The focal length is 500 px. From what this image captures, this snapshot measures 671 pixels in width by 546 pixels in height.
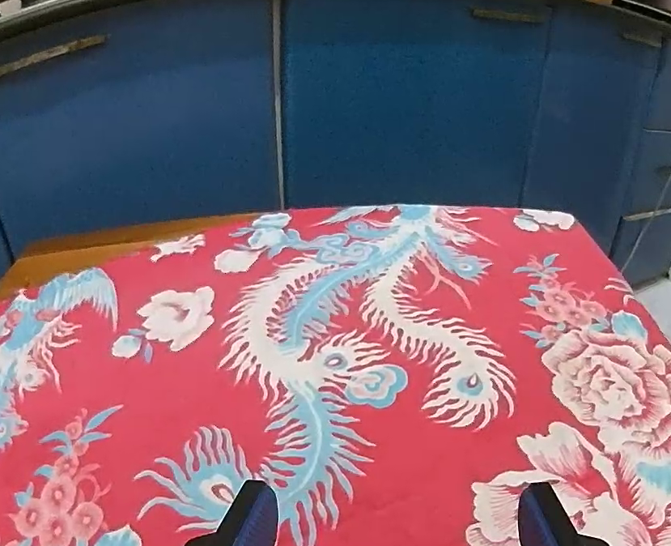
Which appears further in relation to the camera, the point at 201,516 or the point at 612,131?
the point at 612,131

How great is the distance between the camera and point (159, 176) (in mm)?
601

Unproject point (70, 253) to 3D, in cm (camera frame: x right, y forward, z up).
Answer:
(-25.9, 44.2, 2.8)

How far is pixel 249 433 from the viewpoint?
0.253 meters

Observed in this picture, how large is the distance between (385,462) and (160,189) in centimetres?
49.5

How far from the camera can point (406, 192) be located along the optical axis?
2.586ft

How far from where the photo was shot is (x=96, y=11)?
465mm

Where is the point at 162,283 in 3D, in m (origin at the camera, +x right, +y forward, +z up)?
(-0.138, 0.382, -0.005)

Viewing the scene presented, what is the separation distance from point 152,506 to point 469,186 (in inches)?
29.43

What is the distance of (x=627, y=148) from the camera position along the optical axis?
38.41 inches

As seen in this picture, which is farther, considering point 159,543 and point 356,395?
point 356,395

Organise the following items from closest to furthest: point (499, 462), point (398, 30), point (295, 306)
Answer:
1. point (499, 462)
2. point (295, 306)
3. point (398, 30)

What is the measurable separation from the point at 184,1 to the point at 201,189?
0.810ft

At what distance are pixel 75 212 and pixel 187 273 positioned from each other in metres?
0.282

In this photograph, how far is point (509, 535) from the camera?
0.192m

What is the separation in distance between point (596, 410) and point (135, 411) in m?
0.270

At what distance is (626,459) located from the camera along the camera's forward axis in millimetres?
219

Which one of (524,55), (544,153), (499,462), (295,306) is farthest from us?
(544,153)

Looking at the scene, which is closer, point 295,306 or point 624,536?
point 624,536

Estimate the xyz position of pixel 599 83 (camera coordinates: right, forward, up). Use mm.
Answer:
(499, 843, 398)

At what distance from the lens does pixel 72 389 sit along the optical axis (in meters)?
0.288

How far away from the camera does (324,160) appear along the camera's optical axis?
0.699 m

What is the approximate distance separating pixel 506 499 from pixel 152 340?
9.62 inches
